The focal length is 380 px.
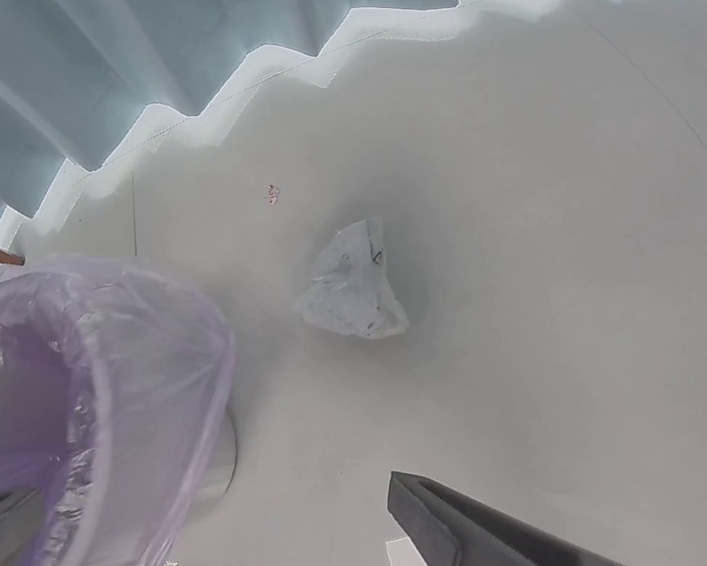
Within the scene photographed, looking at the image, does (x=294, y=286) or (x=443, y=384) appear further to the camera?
(x=294, y=286)

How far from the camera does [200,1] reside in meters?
0.441

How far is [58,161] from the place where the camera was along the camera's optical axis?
55.1 cm

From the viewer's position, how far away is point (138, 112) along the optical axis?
0.553 metres

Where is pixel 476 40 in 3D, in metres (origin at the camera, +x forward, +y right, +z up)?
(0.541, 0.208, 0.359)

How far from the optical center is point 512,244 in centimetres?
41.5

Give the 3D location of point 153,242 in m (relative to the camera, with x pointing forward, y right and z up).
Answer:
(0.493, -0.282, 0.063)

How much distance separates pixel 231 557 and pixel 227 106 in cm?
64.3

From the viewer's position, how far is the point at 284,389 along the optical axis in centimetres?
38.7

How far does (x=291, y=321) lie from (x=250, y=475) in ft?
0.563

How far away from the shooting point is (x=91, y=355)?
161 mm

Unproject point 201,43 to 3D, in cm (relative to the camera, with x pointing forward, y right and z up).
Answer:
(47.4, -19.7, 35.7)

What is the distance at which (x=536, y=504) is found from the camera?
1.033ft

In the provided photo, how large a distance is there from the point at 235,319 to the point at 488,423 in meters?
0.290

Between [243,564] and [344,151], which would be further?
[344,151]

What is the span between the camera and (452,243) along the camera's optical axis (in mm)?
426

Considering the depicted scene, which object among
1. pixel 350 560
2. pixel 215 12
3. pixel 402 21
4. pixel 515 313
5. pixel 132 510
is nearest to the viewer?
pixel 132 510

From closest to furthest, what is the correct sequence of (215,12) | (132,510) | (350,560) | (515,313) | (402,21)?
(132,510) < (350,560) < (515,313) < (215,12) < (402,21)

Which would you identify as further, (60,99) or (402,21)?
(402,21)

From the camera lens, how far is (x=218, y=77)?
530 millimetres

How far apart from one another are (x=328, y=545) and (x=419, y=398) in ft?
0.541

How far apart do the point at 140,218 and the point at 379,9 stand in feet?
1.757

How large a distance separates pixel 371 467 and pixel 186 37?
1.912ft
